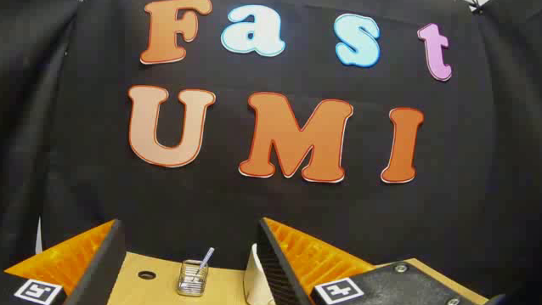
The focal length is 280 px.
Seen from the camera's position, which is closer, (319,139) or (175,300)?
(175,300)

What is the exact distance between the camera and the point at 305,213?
0.888 m

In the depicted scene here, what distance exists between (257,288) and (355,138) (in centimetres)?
59.7

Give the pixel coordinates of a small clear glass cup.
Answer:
(193, 278)

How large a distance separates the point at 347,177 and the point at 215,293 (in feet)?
1.848

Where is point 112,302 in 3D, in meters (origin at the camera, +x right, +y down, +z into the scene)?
(-0.342, 0.456, 0.516)

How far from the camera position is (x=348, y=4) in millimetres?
949

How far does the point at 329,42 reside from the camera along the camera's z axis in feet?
3.021

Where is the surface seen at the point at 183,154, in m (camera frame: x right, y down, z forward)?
(-0.273, 0.010, 0.853)

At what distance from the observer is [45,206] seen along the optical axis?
0.777 meters

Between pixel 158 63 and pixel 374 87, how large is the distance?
0.773 m

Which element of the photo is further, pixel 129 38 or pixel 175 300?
pixel 129 38

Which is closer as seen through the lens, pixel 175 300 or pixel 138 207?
pixel 175 300

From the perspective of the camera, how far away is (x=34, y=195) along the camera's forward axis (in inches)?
28.15

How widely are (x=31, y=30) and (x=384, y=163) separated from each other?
4.355ft

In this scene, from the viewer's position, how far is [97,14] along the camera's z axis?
84.3 centimetres

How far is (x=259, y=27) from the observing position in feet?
2.952

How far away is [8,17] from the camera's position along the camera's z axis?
17.83 inches
